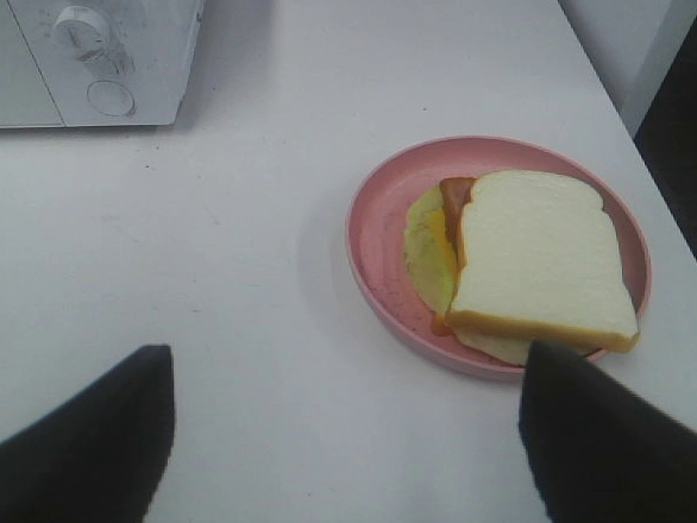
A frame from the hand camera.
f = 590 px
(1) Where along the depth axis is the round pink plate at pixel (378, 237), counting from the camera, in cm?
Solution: 44.3 centimetres.
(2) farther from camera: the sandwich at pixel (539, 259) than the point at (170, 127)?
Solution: No.
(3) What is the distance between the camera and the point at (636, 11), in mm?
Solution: 534 millimetres.
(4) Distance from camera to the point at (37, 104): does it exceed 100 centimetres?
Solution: No.
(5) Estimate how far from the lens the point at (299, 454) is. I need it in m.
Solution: 0.355 metres.
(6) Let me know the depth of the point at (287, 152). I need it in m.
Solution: 0.511 metres.
